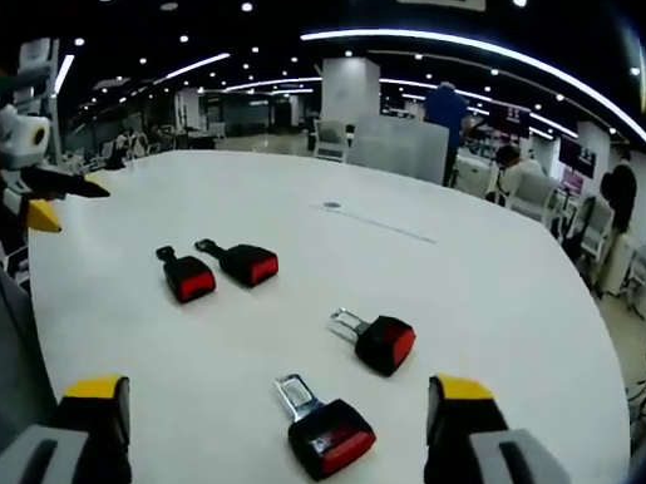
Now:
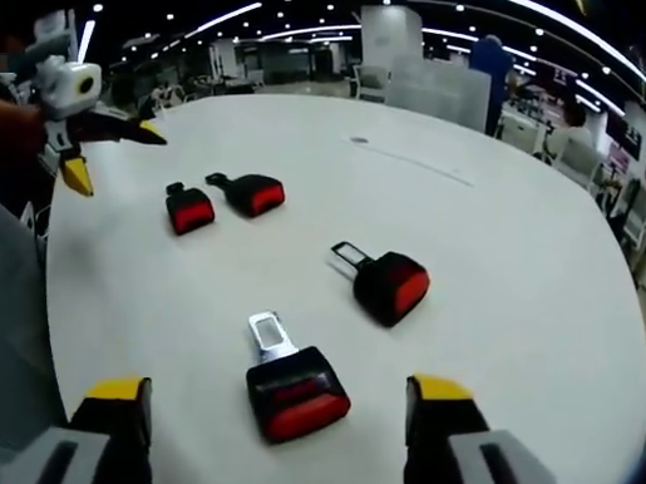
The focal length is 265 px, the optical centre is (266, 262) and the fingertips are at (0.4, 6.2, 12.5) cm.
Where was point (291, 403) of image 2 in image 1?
[332, 445]
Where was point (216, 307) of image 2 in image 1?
[238, 374]
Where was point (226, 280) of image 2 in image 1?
[240, 348]
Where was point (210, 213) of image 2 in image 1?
[211, 283]
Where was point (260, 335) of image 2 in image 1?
[287, 396]
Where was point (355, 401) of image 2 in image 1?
[375, 437]
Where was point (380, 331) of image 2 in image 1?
[382, 380]
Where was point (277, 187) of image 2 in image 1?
[273, 259]
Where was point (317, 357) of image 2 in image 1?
[345, 406]
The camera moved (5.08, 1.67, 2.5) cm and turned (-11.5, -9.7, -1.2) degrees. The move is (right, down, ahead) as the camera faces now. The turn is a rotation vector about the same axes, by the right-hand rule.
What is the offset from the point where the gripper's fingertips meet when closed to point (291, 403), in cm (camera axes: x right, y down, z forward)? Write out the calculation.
In image 1: (332, 445)
Lens distortion: too large to triangulate
Depth by eye ≈ 11.6 cm
Right of the camera ≈ 1.2 cm
Down from the camera ≈ 6.9 cm
From the fingertips = (right, down, depth) − fingertips = (1.2, 6.9, 11.6) − (0.4, 6.2, 12.5) = (0.8, 0.7, -0.9) cm
Would the fingertips close on that exact spot? yes
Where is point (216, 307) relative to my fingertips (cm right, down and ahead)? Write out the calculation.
In image 1: (238, 374)
Lens distortion: small
Without the rotation = (238, 374) rotated by (11.5, 9.7, 1.2) degrees = (282, 315)
Parallax in x = 282 − 216 = 66 px
Pixels from centre = 282 − 266 = 16 px
Depth = (focal length × move right − pixels from centre × move ahead) / parallax = (265 × 5.08 − 16 × 2.5) / 66 = (1346.2 − 40) / 66 = 1306.2 / 66 = 19.8 cm
Right of the camera ≈ -3.9 cm
Down from the camera ≈ 3.4 cm
From the fingertips = (right, down, depth) − fingertips = (-3.9, 3.4, 19.8) − (0.4, 6.2, 12.5) = (-4.3, -2.8, 7.3) cm
Would the fingertips close on that exact spot? no
